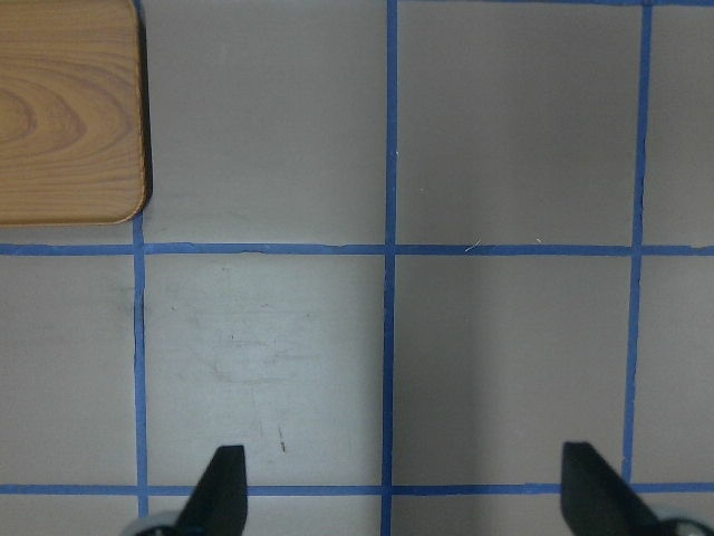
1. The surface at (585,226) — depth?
503 mm
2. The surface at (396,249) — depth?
500 mm
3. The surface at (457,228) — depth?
500 mm
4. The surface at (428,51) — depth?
489 mm
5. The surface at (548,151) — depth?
497 mm
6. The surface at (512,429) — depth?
514 mm
